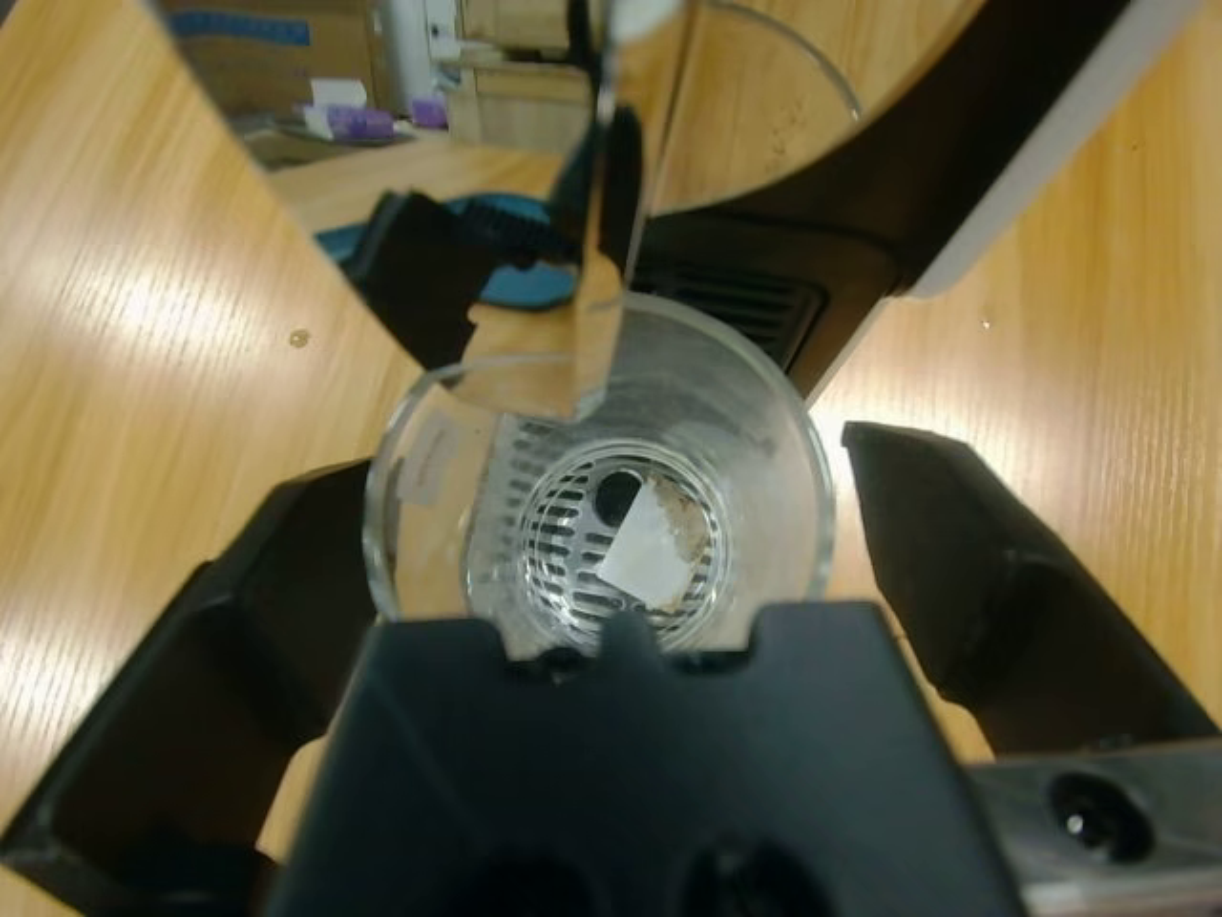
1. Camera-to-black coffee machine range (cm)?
7.8
